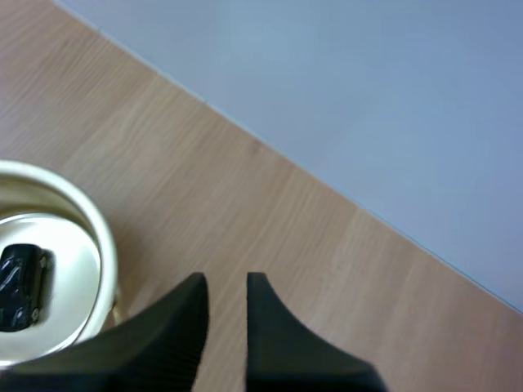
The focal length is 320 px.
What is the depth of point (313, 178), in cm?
35.1
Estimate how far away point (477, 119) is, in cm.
19.6
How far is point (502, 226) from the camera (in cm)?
26.1
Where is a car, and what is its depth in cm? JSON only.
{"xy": [20, 286], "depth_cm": 24.1}
